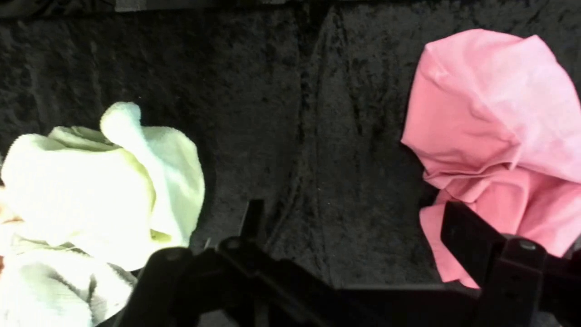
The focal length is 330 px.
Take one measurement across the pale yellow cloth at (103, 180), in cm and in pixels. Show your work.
Real size ≈ 13.6 cm
Opposite edges: (85, 128), (134, 269)
Apparent size = √((134 − 85)² + (269 − 128)²) = 149 px
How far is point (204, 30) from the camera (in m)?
0.315
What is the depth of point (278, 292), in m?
0.085
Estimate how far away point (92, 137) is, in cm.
29.3
